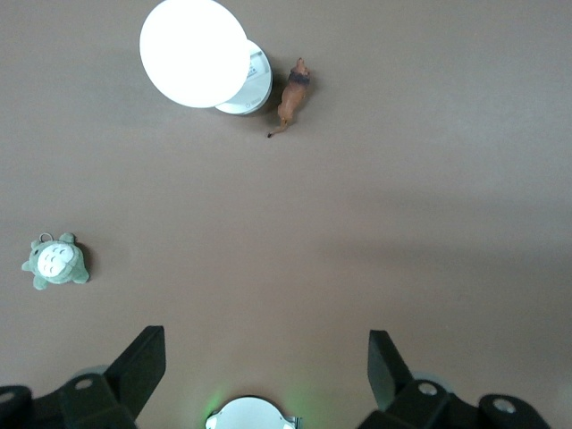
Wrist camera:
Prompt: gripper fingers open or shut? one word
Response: Open

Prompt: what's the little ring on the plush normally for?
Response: It's for hanging the plush or clipping it to something like keys or a bag.

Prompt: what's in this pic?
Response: A wrist-camera view of a plain surface with a white globe on a round base, a small brown animal figurine and a grey-green plush, with black gripper fingers at the bottom edge.

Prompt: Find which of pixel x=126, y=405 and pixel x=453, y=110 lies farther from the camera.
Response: Pixel x=453, y=110

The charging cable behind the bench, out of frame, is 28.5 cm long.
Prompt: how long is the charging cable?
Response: 28.5 cm

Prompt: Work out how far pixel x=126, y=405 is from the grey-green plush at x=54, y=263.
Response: 60.5 centimeters

